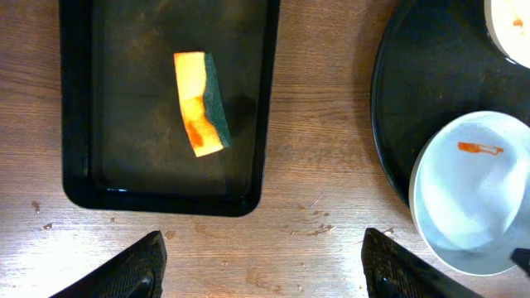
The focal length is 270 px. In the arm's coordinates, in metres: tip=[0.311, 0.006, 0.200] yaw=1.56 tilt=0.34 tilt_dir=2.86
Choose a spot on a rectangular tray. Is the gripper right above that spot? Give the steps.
Rectangular tray: pixel (133, 169)
Where the gripper would land: (247, 155)
Gap right in the image: about -0.124 m
Gap up in the image: about -0.014 m
Image right, in the arm's axes = (cos(yaw), sin(yaw)) = (cos(1.56), sin(1.56)) = (0.011, 1.000)
Image up, in the arm's axes = (-sin(yaw), cos(yaw)) = (-1.000, 0.011)
Move = gap right * image right + gap up * image up = -0.124 * (0.011, 1.000) + (-0.014) * (-1.000, 0.011) = (0.013, -0.124) m
New position = tip + move = (0.311, 0.006) + (0.013, -0.124) = (0.324, -0.118) m
Distance to move = sqrt(0.013^2 + (-0.124)^2) = 0.125 m
Lined up (within 0.02 m)? 0.125 >= 0.02, so no
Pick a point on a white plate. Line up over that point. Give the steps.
White plate: pixel (469, 181)
Where the gripper would land: (247, 155)
Gap right in the image: about 0.273 m
Gap up in the image: about -0.034 m
Image right, in the arm's axes = (cos(yaw), sin(yaw)) = (cos(1.56), sin(1.56)) = (0.011, 1.000)
Image up, in the arm's axes = (-sin(yaw), cos(yaw)) = (-1.000, 0.011)
Move = gap right * image right + gap up * image up = 0.273 * (0.011, 1.000) + (-0.034) * (-1.000, 0.011) = (0.037, 0.273) m
New position = tip + move = (0.311, 0.006) + (0.037, 0.273) = (0.348, 0.279) m
Distance to move = sqrt(0.037^2 + 0.273^2) = 0.275 m
Lined up before the move (within 0.02 m)? 0.275 >= 0.02, so no
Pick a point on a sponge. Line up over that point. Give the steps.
Sponge: pixel (199, 93)
Where the gripper would land: (247, 155)
Gap right in the image: about -0.045 m
Gap up in the image: about 0.064 m
Image right, in the arm's axes = (cos(yaw), sin(yaw)) = (cos(1.56), sin(1.56)) = (0.011, 1.000)
Image up, in the arm's axes = (-sin(yaw), cos(yaw)) = (-1.000, 0.011)
Move = gap right * image right + gap up * image up = -0.045 * (0.011, 1.000) + 0.064 * (-1.000, 0.011) = (-0.064, -0.044) m
New position = tip + move = (0.311, 0.006) + (-0.064, -0.044) = (0.247, -0.038) m
Distance to move = sqrt((-0.064)^2 + (-0.044)^2) = 0.078 m
Lined up before the move (within 0.02 m)? 0.078 >= 0.02, so no
